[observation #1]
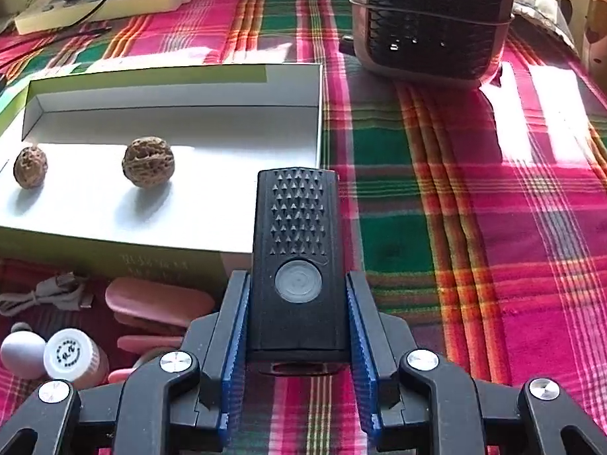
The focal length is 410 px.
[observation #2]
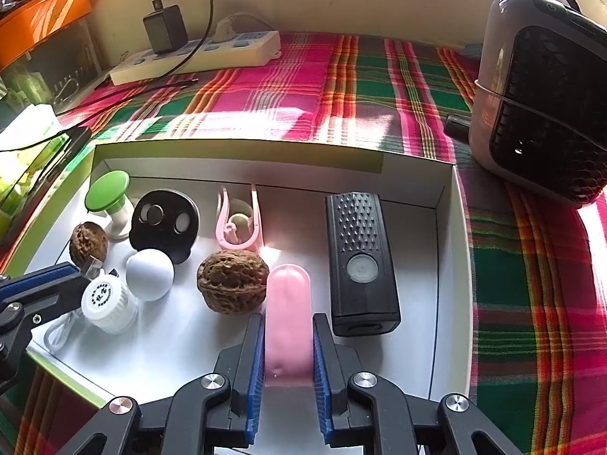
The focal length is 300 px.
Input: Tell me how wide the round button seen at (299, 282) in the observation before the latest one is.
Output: 1.3 centimetres
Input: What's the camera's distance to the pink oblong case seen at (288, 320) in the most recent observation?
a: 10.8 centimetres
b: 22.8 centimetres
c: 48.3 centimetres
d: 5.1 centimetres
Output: a
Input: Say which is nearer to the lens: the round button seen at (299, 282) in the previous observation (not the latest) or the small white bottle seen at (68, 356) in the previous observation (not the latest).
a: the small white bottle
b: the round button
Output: b
